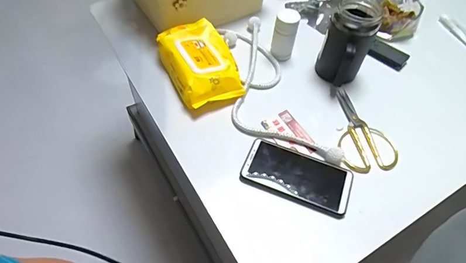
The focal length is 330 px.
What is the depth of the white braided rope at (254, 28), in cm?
57.7
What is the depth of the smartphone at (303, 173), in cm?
49.0
